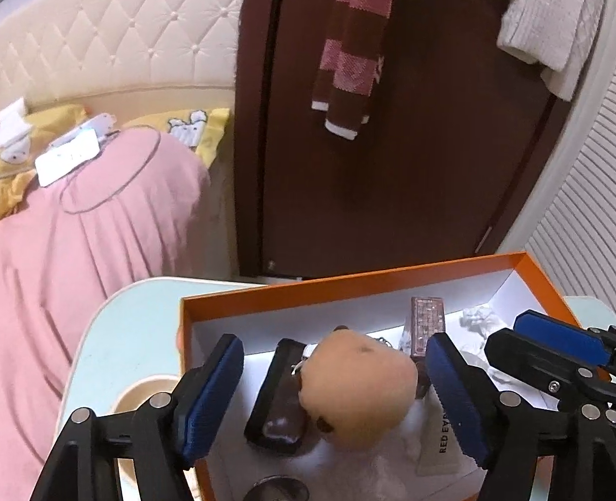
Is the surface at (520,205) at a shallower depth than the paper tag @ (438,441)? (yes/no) No
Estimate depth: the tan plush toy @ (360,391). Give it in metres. 0.112 m, roughly.
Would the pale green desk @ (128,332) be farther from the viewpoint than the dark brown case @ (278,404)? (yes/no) Yes
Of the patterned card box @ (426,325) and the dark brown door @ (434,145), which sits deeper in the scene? The dark brown door is further.
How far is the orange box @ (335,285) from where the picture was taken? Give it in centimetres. Roughly 15.2 cm.
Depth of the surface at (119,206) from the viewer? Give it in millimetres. Its depth is about 387 mm.
